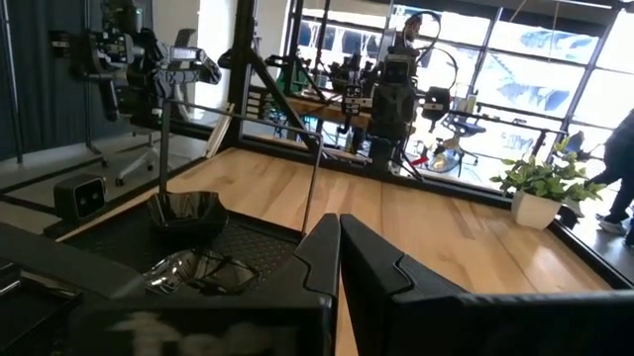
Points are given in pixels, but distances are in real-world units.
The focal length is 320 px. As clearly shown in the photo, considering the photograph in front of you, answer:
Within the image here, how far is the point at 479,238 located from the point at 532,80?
4607 millimetres

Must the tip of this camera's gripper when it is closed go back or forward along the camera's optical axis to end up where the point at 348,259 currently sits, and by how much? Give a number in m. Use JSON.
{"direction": "back", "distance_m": 0.019}

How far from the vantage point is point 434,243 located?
1.672 feet

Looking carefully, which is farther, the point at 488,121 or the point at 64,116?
the point at 488,121

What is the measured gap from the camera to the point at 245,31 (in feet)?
2.304

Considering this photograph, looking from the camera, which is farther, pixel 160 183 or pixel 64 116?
pixel 64 116

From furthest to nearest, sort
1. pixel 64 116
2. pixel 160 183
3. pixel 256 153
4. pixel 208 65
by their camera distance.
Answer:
pixel 64 116, pixel 208 65, pixel 256 153, pixel 160 183

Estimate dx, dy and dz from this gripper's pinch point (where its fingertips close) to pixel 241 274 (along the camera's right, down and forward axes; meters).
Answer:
(-0.087, 0.080, 0.218)

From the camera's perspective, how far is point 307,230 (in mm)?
478

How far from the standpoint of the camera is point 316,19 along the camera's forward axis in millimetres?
4528

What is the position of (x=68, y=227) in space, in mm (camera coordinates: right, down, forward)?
(-291, 59, 375)

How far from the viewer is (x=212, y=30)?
365.4 centimetres

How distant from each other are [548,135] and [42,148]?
546.0cm

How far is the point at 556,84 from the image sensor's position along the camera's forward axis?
13.462ft

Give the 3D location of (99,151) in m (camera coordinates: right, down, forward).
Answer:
(-1.929, -0.230, 2.846)

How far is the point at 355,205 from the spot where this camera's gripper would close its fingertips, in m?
0.496

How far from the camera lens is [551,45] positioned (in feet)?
13.225

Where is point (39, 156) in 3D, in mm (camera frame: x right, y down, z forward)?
(-2202, -165, 2532)

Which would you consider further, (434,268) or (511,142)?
(511,142)

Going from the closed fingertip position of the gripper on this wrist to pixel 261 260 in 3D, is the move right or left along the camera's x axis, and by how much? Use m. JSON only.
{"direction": "left", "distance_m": 0.077}

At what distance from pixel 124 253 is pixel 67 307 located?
0.096 metres

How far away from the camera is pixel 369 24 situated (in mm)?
4350

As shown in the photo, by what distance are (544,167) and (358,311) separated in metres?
0.688

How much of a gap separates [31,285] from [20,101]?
291.6 cm

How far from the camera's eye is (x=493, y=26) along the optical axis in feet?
13.559

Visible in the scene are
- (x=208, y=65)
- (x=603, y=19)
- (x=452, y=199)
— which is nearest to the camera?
(x=452, y=199)

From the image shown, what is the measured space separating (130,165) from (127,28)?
2289mm
